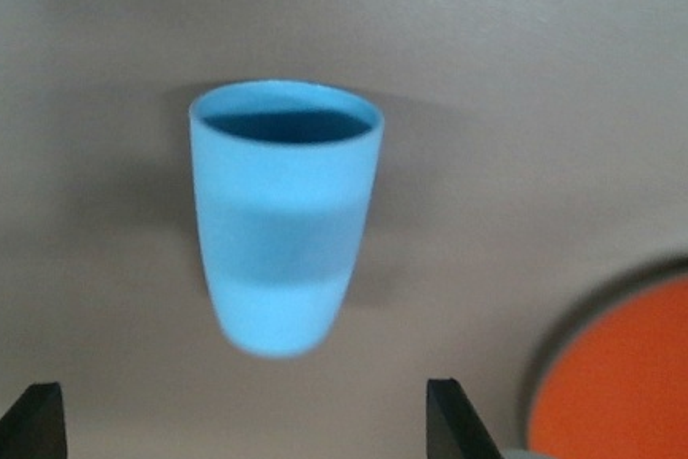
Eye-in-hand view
1. How wide is the cup at pixel <283, 215>, for grasping purposes?
6.8 centimeters.
2. Report the longest visible dimension of the cup at pixel <283, 215>.
12.0 centimeters.
3. What depth does the camera see the cup at pixel <283, 215> at?
22.7 centimeters.
